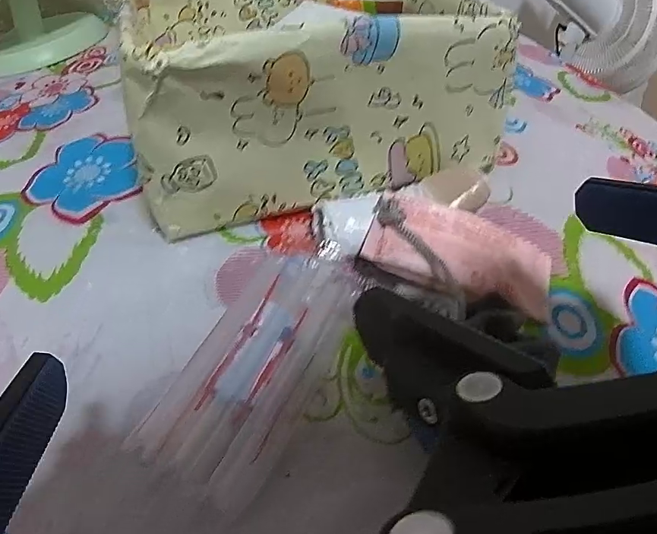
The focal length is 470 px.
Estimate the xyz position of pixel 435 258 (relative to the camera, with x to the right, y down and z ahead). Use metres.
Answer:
(0.046, -0.003, 0.198)

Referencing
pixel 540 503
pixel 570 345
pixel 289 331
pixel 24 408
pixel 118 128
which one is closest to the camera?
pixel 540 503

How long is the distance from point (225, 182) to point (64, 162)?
0.481 feet

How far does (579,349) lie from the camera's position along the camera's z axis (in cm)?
18.7

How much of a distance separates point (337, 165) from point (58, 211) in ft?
0.522

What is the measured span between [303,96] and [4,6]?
54.2cm

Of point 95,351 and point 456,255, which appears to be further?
point 456,255

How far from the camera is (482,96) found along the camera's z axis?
8.90 inches

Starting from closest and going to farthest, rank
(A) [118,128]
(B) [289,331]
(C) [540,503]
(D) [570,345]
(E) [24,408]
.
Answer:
(C) [540,503] < (E) [24,408] < (B) [289,331] < (D) [570,345] < (A) [118,128]

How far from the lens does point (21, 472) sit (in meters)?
0.075

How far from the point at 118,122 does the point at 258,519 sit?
0.287 metres

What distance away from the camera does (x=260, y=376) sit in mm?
151

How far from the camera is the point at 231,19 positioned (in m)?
0.281

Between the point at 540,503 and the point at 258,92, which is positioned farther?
the point at 258,92

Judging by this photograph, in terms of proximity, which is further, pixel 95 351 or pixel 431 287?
pixel 431 287

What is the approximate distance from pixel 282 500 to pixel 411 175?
172mm

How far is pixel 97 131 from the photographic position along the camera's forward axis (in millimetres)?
296

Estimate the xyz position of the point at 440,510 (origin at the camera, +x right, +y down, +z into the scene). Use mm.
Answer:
(15, 30, 52)

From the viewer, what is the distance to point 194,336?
18.4 centimetres

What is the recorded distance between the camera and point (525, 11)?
0.818m

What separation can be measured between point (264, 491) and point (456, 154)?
0.193 m

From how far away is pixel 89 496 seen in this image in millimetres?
132

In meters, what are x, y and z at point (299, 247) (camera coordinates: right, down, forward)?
(-0.014, -0.009, 0.222)
